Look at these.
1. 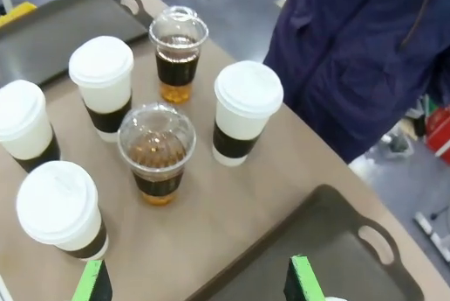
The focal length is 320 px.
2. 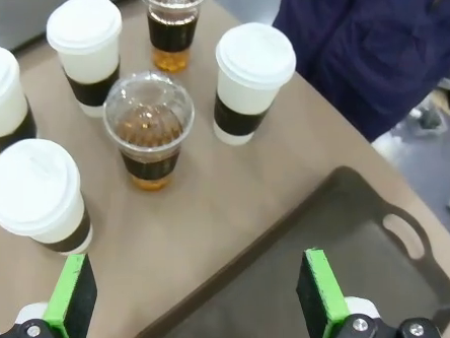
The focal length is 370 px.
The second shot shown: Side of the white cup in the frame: left.
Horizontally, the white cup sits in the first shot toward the left.
